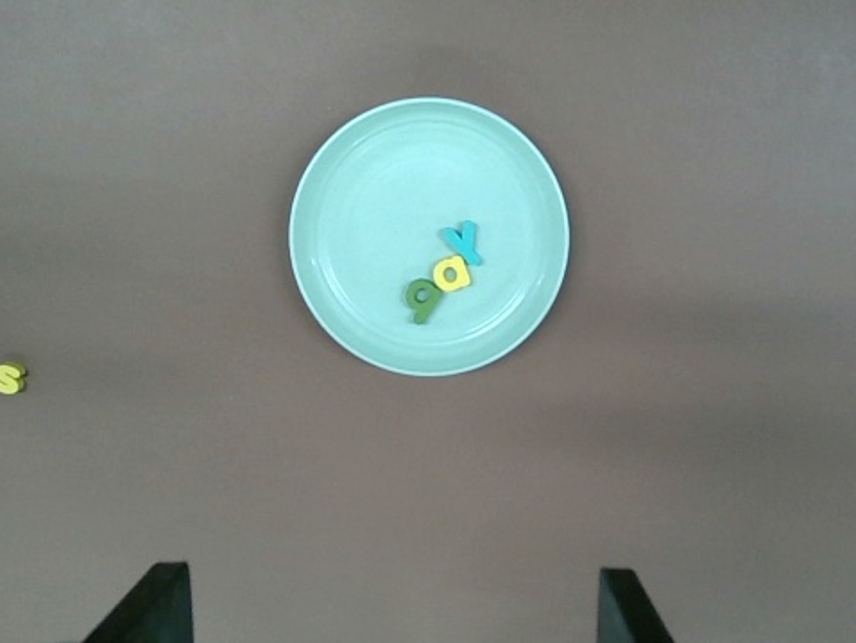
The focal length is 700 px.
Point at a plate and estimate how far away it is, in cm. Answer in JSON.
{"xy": [419, 167], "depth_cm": 49.9}
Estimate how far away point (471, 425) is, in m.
0.558
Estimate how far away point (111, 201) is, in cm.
51.7
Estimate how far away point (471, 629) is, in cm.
60.9
